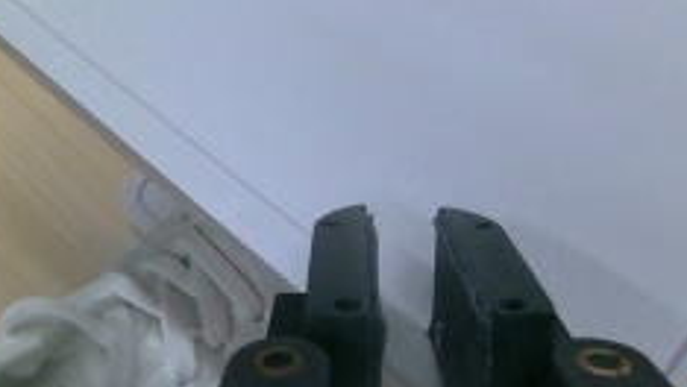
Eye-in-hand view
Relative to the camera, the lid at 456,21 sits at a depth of 15 centimetres.
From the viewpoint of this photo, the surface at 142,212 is 32 centimetres away.
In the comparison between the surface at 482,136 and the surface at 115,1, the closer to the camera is the surface at 482,136.
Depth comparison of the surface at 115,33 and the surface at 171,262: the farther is the surface at 171,262.
